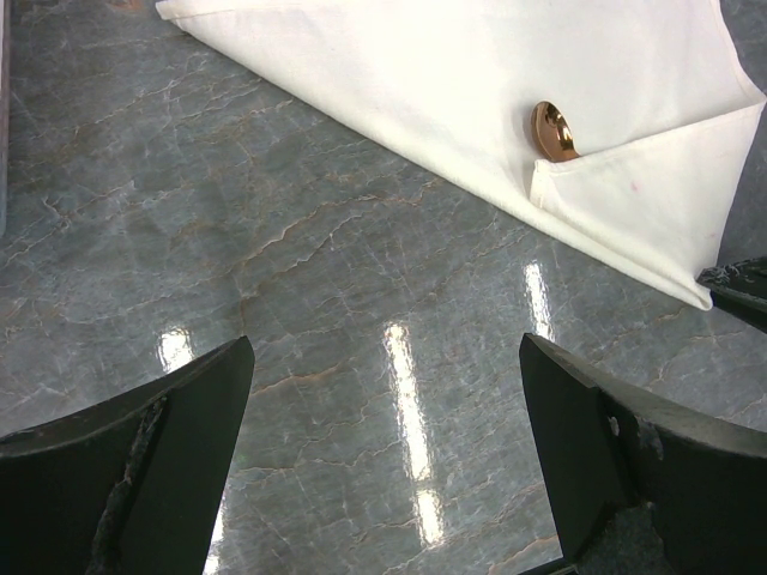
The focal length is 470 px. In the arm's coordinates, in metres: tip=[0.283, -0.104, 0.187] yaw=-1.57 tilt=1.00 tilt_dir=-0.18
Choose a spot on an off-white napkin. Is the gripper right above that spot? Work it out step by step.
Off-white napkin: pixel (440, 80)
Where the gripper would land: (317, 340)
Gap right in the picture ≈ 0.089 m
Gap up in the picture ≈ 0.195 m
Picture right, in the arm's axes = (cos(yaw), sin(yaw)) = (cos(-1.57), sin(-1.57)) = (0.001, -1.000)
Picture up, in the arm's axes = (-sin(yaw), cos(yaw)) = (1.000, 0.001)
Move = gap right · picture right + gap up · picture up = 0.089 · (0.001, -1.000) + 0.195 · (1.000, 0.001) = (0.195, -0.089) m
Target = tip + move = (0.283, -0.104) + (0.195, -0.089) = (0.478, -0.193) m
Length of the move = √(0.195² + (-0.089)²) = 0.214 m
Lined up (within 0.02 m)? 0.214 ≥ 0.02, so no
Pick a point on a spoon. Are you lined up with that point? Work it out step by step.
Spoon: pixel (553, 137)
Where the gripper would land: (317, 340)
Gap right in the picture ≈ 0.174 m
Gap up in the picture ≈ 0.153 m
Picture right, in the arm's axes = (cos(yaw), sin(yaw)) = (cos(-1.57), sin(-1.57)) = (0.001, -1.000)
Picture up, in the arm's axes = (-sin(yaw), cos(yaw)) = (1.000, 0.001)
Move = gap right · picture right + gap up · picture up = 0.174 · (0.001, -1.000) + 0.153 · (1.000, 0.001) = (0.153, -0.174) m
Target = tip + move = (0.283, -0.104) + (0.153, -0.174) = (0.436, -0.278) m
Length of the move = √(0.153² + (-0.174)²) = 0.232 m
Lined up (within 0.02 m)? 0.232 ≥ 0.02, so no
